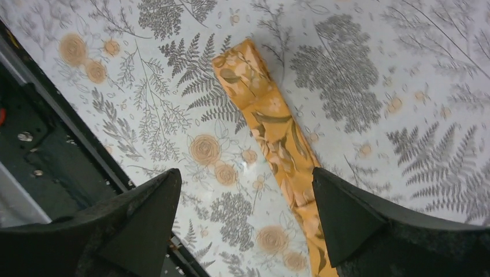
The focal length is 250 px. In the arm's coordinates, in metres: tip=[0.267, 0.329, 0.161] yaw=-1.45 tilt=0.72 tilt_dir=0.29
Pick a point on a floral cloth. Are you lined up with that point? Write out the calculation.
Floral cloth: pixel (240, 69)
Where the gripper would land if it went straight down: (266, 135)
Error right in the picture ≈ -0.023 m
Error up in the picture ≈ 0.072 m
Picture right, in the arm's axes = (cos(yaw), sin(yaw)) = (cos(-1.45), sin(-1.45)) = (0.121, -0.993)
Picture up, in the arm's axes = (-sin(yaw), cos(yaw)) = (0.993, 0.121)
Move = error right × picture right + error up × picture up = -0.023 × (0.121, -0.993) + 0.072 × (0.993, 0.121) = (0.069, 0.032) m
Goal = tip + move = (0.267, 0.329) + (0.069, 0.032) = (0.336, 0.361) m
Distance to move = √(0.069² + 0.032²) = 0.076 m
Lined up (within 0.02 m)? 0.076 ≥ 0.02, so no
